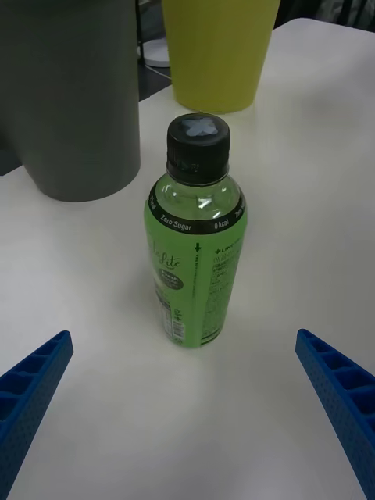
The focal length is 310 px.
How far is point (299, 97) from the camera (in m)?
0.588
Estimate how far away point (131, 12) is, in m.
0.298
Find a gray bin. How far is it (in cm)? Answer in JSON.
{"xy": [78, 101], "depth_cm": 30.7}
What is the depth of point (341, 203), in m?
0.409
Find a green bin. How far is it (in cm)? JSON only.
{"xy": [219, 55], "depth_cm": 46.5}
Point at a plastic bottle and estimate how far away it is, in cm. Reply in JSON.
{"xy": [195, 249], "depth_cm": 16.8}
